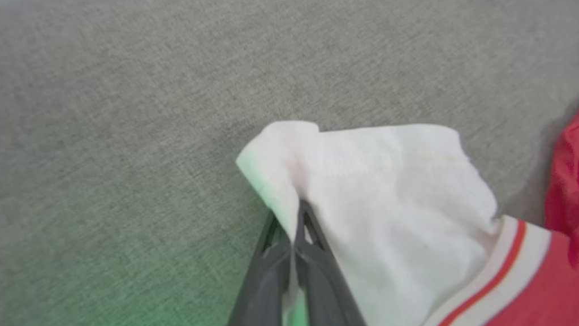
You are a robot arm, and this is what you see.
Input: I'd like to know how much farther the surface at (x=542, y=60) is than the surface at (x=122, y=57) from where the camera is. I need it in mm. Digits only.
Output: 51
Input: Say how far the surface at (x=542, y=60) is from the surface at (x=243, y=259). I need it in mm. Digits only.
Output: 243
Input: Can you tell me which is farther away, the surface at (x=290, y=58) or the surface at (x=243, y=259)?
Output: surface at (x=290, y=58)
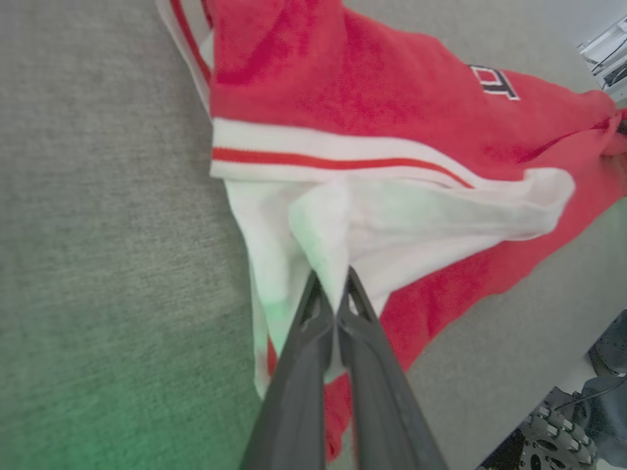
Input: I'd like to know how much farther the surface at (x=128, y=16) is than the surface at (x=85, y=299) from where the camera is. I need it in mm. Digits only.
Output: 33
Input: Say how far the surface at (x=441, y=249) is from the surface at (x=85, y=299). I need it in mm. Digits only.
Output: 142
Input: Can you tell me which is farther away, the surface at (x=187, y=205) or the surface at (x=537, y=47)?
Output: surface at (x=537, y=47)
